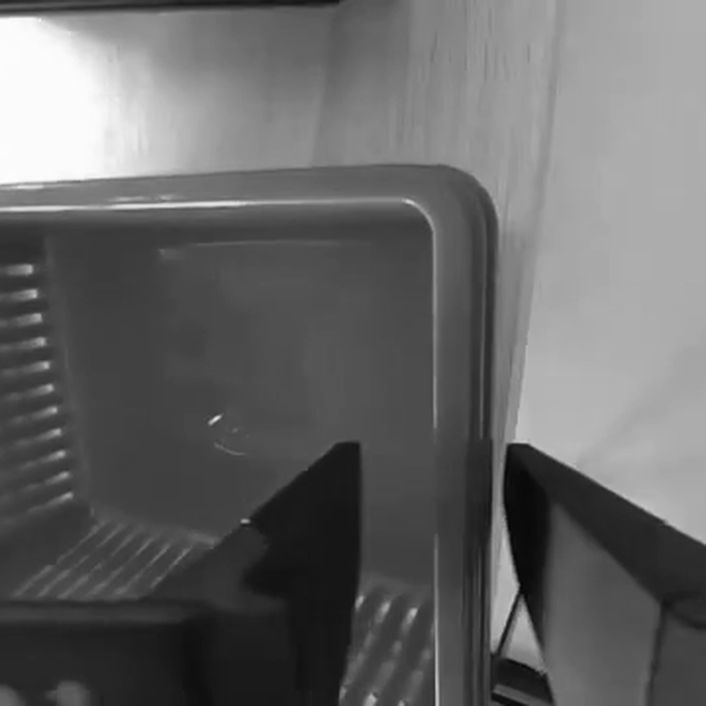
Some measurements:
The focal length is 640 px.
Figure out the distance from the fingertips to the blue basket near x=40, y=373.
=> 16.2 centimeters.
